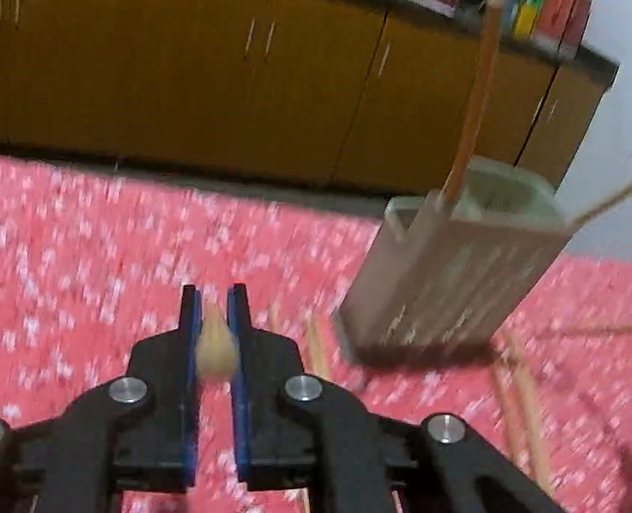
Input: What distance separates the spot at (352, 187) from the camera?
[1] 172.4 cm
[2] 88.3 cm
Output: [1]
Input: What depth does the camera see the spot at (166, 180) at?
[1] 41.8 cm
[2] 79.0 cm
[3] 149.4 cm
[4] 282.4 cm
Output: [3]
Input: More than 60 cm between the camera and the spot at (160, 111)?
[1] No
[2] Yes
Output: [2]
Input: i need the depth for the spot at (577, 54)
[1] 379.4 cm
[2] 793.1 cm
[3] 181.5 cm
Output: [3]
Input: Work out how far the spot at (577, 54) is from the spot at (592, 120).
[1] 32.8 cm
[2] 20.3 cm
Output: [1]
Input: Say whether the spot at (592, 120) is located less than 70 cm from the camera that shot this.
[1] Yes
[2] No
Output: [2]
